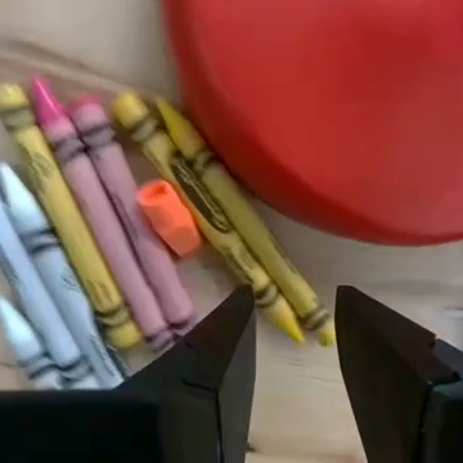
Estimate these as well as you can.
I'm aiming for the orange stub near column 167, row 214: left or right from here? Left.
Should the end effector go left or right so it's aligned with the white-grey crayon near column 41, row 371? Left.
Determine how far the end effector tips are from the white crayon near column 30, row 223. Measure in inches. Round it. Approx. 3 inches.
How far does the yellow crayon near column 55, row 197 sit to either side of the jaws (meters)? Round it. 0.07 meters left.
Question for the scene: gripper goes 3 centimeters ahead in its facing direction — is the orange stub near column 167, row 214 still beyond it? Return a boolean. False
